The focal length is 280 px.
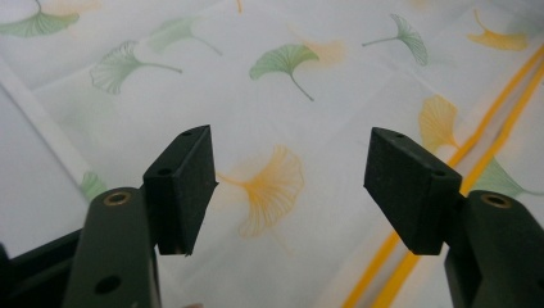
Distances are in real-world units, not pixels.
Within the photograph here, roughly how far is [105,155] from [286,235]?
11.8 centimetres

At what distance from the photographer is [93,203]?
0.232 feet

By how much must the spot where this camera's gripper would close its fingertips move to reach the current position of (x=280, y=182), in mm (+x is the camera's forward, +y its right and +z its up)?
(58, 0, -22)

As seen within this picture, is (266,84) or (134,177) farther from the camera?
(266,84)

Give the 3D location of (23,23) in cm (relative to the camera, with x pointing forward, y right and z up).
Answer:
(22.0, -19.7, 10.3)

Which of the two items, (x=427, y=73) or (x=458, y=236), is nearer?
(x=458, y=236)

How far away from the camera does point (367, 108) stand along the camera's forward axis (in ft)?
0.656

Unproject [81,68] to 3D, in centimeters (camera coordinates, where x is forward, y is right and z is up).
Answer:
(20.0, -13.8, 6.2)

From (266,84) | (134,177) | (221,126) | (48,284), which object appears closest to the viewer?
(48,284)

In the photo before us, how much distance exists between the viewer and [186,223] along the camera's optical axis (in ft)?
0.261

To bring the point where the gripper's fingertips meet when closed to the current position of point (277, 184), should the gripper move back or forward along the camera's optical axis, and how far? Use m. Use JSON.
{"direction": "forward", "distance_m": 0.058}

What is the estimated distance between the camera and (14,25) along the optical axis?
0.714 ft

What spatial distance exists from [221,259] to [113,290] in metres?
0.097

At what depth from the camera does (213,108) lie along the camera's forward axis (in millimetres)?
190

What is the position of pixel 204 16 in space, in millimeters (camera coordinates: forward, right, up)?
(241, -59, 120)

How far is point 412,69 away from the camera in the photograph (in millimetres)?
223

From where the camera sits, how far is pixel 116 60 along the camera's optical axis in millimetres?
207

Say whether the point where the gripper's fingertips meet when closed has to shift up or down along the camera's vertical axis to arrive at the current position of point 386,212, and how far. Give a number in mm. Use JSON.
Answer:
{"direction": "down", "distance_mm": 25}

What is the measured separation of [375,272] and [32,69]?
0.853 ft

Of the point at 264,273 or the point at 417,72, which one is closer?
the point at 264,273

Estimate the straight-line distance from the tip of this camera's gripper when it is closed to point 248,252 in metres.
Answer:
0.069

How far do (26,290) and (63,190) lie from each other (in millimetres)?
115

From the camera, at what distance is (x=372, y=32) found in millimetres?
243

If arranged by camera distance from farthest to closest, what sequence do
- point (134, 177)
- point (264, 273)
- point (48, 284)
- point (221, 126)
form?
point (221, 126) > point (134, 177) > point (264, 273) > point (48, 284)

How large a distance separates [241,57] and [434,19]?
18.8cm

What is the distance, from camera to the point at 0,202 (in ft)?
0.492

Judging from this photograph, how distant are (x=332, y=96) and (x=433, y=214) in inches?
5.41
